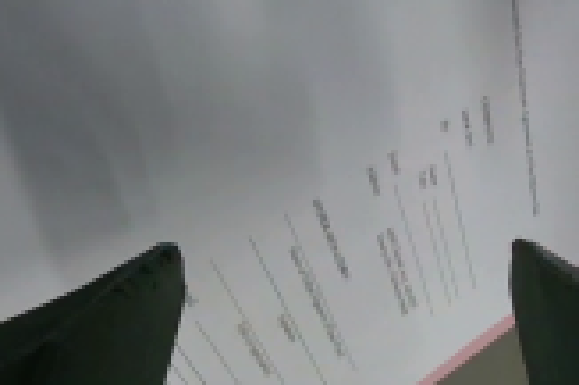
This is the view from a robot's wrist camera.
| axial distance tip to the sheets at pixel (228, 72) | 0.042 m. |
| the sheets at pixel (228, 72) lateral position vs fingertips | 0.031 m left. |
